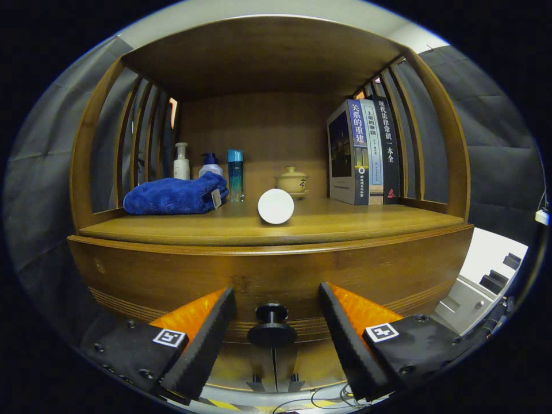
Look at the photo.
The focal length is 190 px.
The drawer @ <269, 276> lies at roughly 142 mm from the camera.
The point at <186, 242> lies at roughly 151 mm from the camera.
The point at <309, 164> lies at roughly 517 mm from the camera.
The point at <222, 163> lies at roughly 514 mm from the camera.
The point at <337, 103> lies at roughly 486 mm from the camera.
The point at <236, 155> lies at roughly 469 mm from the camera.
